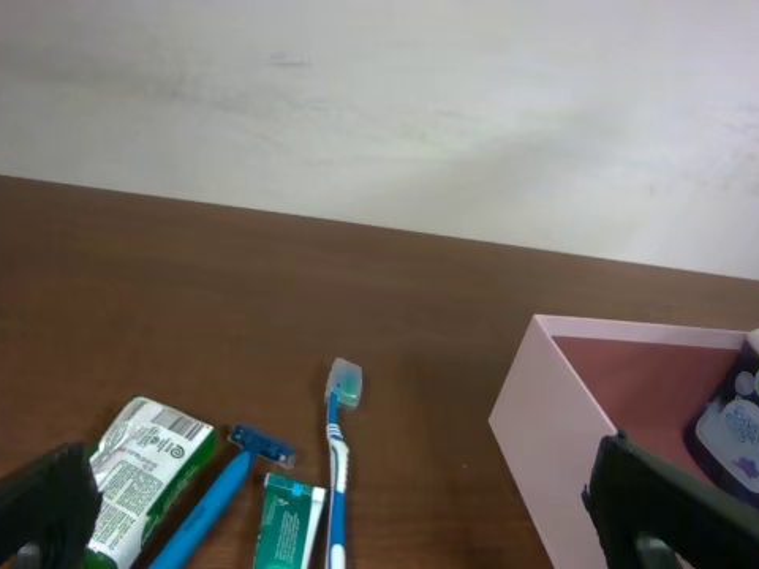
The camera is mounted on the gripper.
Q: Camera view: the blue razor at [260, 444] left or right of the gripper?
A: Left.
Q: Camera view: the toothpaste tube at [294, 500] left or right of the gripper?
A: Left.
Q: Camera view: the green packet at [158, 443] left or right of the gripper?
A: Left.
Q: Is the blue razor at [260, 444] still farther away than 10 centimeters along the line the tool tip is pointing?
A: Yes.
Q: How far ahead of the fingertips, along the approach axis, is the toothpaste tube at [294, 500]?
A: 12.3 centimeters.
Q: Give the distance from the end effector fingertips to the toothbrush at [343, 384].
A: 26.0 centimeters.
Q: How far must I push the gripper forward so the fingertips line up with the green packet at [158, 443]?
A: 12.8 centimeters.
